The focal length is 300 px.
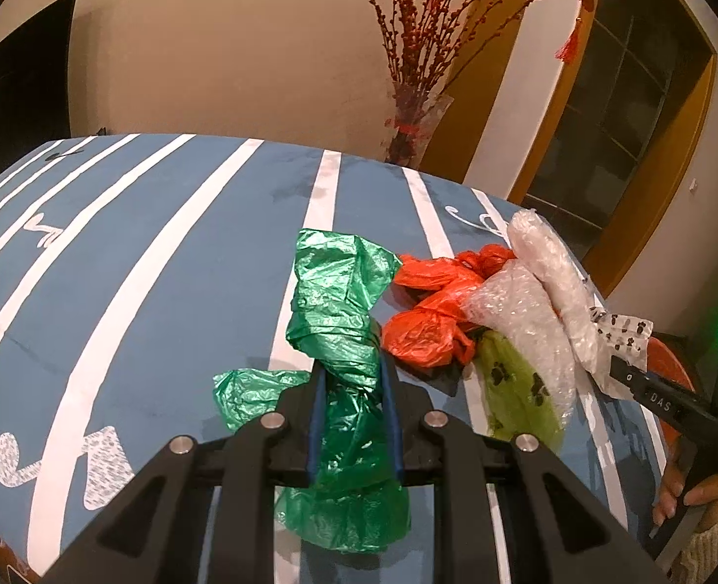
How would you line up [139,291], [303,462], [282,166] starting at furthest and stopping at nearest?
[282,166] > [139,291] > [303,462]

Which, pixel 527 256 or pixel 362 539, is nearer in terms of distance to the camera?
pixel 362 539

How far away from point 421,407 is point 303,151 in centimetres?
44.8

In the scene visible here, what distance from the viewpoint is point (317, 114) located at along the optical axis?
800 millimetres

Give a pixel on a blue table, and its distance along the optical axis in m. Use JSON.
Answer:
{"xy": [150, 273], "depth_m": 0.199}

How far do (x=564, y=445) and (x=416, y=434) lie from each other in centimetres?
19.7

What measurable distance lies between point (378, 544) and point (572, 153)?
1648 mm

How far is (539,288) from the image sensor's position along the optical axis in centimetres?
18.8

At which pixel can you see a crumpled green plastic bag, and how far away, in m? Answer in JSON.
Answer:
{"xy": [336, 313], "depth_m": 0.117}

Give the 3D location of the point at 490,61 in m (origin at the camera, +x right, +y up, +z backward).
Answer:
(0.391, 0.677, -0.633)

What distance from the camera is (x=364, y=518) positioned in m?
0.089

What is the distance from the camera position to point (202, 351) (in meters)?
0.170

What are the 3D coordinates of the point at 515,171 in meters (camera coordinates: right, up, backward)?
(0.557, 0.424, -0.910)

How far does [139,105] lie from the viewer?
0.680 metres

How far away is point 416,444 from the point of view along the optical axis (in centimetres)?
7.1

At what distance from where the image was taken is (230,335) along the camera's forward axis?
0.603 feet

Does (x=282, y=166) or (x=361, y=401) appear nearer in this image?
(x=361, y=401)

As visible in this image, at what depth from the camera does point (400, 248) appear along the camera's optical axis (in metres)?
0.300

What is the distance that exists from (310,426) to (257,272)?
176 millimetres

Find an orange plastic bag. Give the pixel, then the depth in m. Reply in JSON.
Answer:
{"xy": [430, 313], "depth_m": 0.212}
